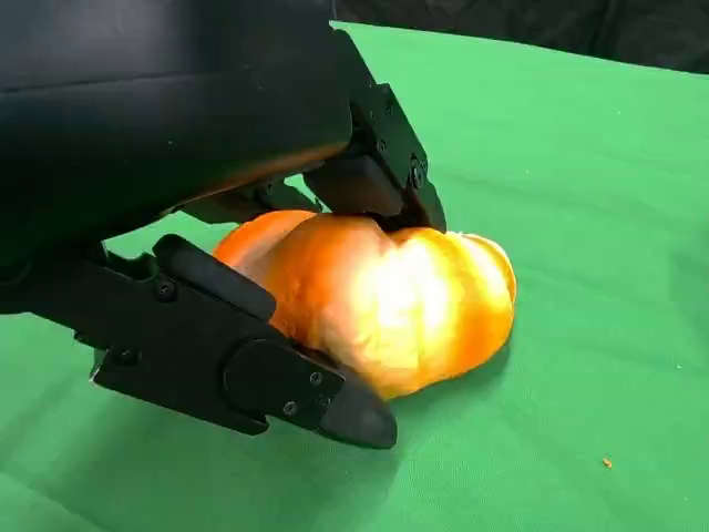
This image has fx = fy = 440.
Give me the range from the camera to the bread at [410, 305]. Give it in centimetres. -> 12.7 cm
What is the distance between the camera and pixel [411, 258]? Give it in centimetres. -> 13.2 cm
Calculate the distance from the bread at [410, 305] to pixel [411, 258]. Give it in centimetres. -> 1.5 cm
in the picture how much farther away pixel [6, 400] is than pixel [657, 491]
Give it in centimetres. -> 2.5 cm
distance from camera to pixel [366, 338]? Give it in centimetres. -> 12.0 cm
Compared with pixel [608, 400], is pixel [671, 232] farther from the camera? -> yes
depth of pixel [160, 507]
Give it in centimetres. -> 12.4 cm
